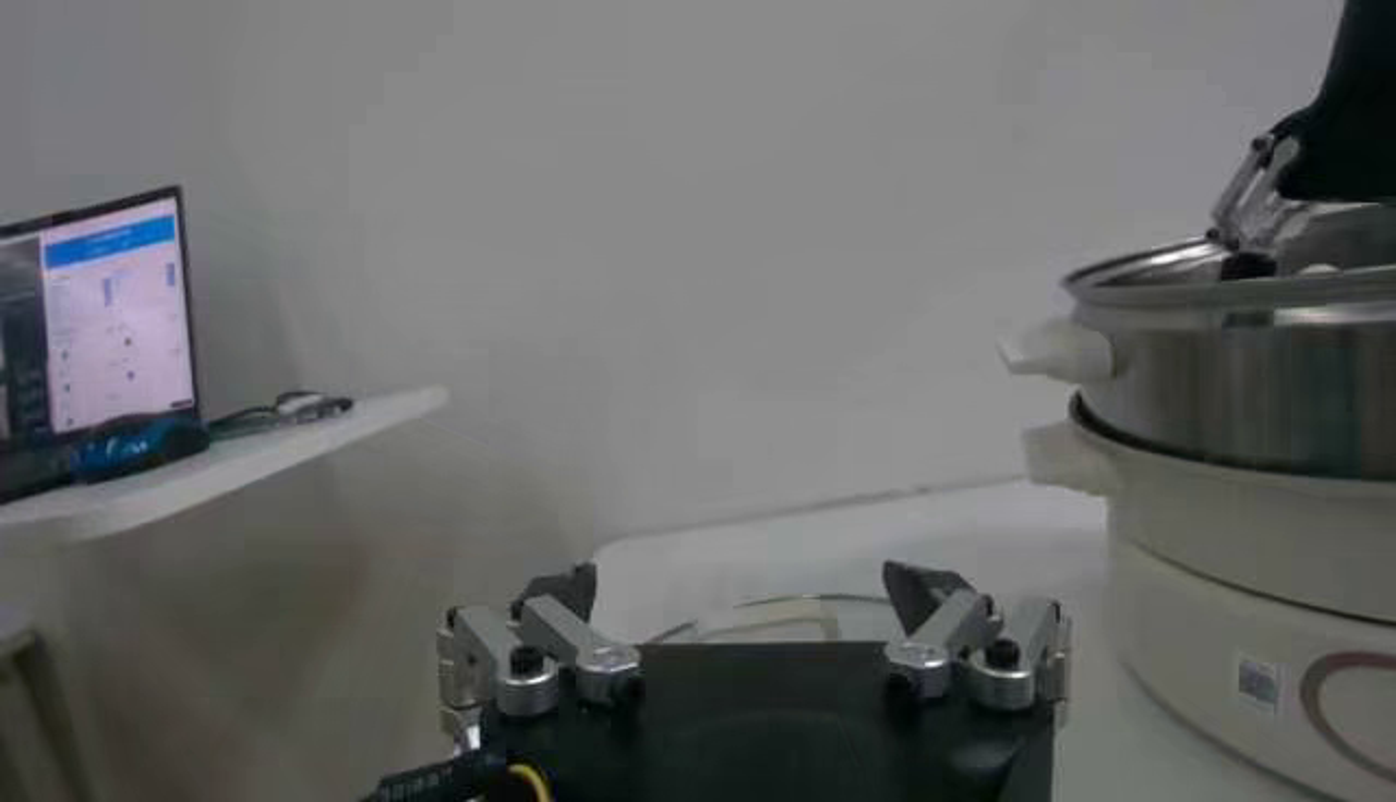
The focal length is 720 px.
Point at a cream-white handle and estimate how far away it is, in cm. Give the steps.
Location: (1063, 351)
Endpoints: (1000, 350), (1111, 350)
Size in the image = 1111 − 1000 = 111 px
Real size ≈ 5.2 cm
Distance from the camera = focal length × real size ÷ size in the image = 720 × 5.2 ÷ 111 = 33.7 cm
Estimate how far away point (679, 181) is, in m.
0.727
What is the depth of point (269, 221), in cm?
81.6
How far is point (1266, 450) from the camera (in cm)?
27.1
